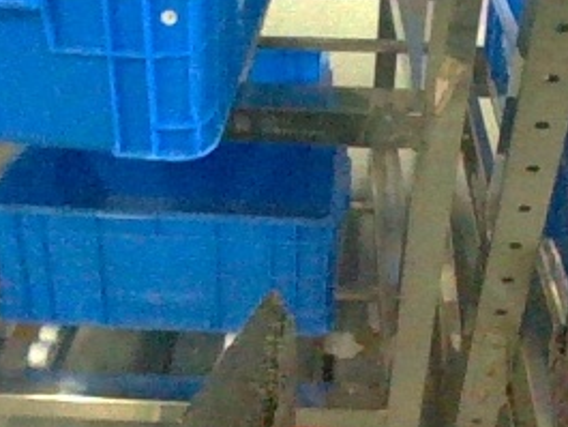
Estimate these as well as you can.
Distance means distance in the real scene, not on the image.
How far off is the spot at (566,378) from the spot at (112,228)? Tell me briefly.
Estimated: 94.6 centimetres.
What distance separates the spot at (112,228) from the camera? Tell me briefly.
It's roughly 101.4 centimetres from the lens.
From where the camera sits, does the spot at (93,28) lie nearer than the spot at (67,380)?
yep
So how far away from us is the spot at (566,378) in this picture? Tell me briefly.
Around 9.6 centimetres.
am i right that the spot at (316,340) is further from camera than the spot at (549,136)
yep
